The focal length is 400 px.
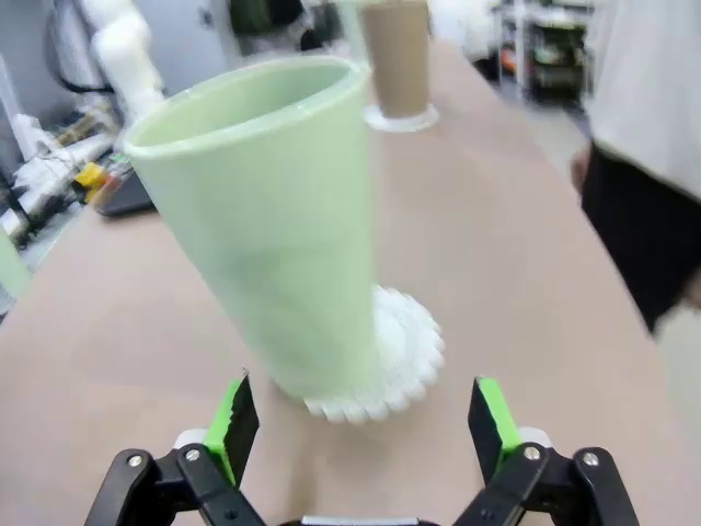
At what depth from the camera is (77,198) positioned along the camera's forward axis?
83.2cm

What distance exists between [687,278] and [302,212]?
0.573 meters

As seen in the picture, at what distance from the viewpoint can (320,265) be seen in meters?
0.137

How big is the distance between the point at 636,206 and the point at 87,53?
173.63 inches

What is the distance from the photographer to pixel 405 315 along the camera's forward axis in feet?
0.806

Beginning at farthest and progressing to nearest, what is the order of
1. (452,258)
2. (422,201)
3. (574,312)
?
(422,201), (452,258), (574,312)

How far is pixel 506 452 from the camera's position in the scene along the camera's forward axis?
0.095 metres

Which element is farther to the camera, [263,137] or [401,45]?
[401,45]

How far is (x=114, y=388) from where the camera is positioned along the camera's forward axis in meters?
0.237

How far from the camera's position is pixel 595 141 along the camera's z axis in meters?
0.493

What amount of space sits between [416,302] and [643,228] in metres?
0.440

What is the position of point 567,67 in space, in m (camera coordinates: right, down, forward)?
(1.580, -1.513, 2.337)

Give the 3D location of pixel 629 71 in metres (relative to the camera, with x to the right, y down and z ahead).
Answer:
(0.368, -0.269, 0.387)

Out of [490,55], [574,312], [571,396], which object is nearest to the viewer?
[571,396]

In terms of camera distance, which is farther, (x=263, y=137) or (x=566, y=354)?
(x=566, y=354)

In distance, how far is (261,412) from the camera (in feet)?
0.694

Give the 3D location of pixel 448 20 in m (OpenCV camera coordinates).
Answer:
(0.964, -2.531, 3.332)

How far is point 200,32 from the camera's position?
3.269m

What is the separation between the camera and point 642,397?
0.559 ft

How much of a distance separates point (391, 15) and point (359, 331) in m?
0.368

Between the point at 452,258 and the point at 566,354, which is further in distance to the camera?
the point at 452,258

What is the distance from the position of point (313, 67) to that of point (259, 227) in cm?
7.7

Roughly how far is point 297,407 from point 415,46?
405 mm
